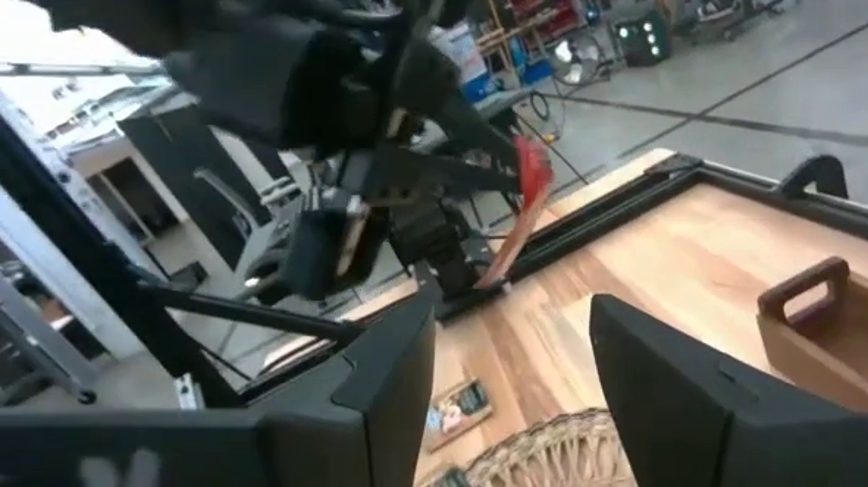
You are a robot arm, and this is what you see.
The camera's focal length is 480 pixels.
Prompt: To get the wooden tray at pixel (849,343) straight ahead of the gripper, up or down in its camera view?
Response: down

Prompt: how far till the fingertips are even with the wooden tray at pixel (849,343)
Response: ~202 mm

Prompt: For alignment with the wooden tray at pixel (849,343), is a left correction of the hand required? Answer yes or no.
Response: no

